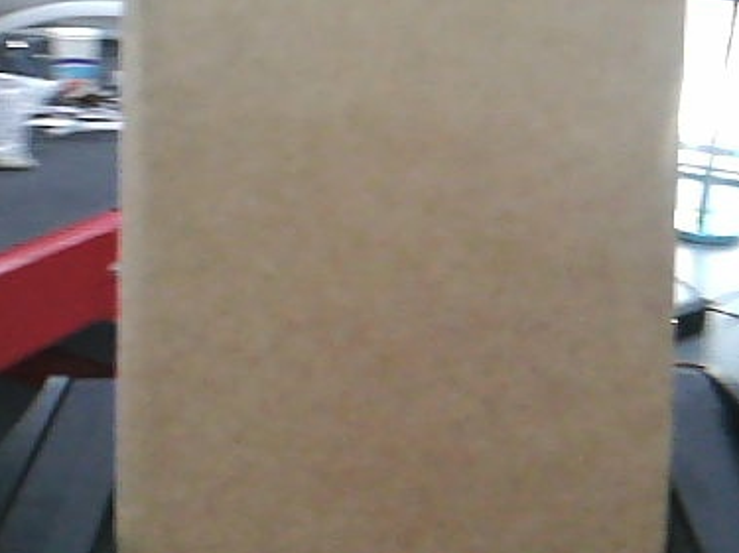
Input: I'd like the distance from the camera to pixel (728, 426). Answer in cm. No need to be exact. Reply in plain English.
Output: The distance between the lens and pixel (728, 426) is 10 centimetres.
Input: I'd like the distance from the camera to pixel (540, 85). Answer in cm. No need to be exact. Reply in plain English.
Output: The distance between the lens and pixel (540, 85) is 8 centimetres.
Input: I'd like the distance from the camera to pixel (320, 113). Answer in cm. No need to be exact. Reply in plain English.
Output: The distance between the lens and pixel (320, 113) is 8 centimetres.
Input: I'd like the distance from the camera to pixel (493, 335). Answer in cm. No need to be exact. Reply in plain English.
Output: The distance between the lens and pixel (493, 335) is 8 centimetres.
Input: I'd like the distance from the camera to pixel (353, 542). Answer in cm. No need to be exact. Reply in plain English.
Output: The distance between the lens and pixel (353, 542) is 9 centimetres.
